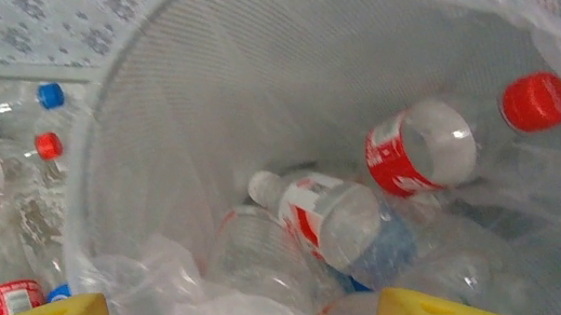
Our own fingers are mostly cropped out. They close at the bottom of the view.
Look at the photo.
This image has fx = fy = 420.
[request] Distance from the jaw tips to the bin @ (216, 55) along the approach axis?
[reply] Roughly 19.1 cm
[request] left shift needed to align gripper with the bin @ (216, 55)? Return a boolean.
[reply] True
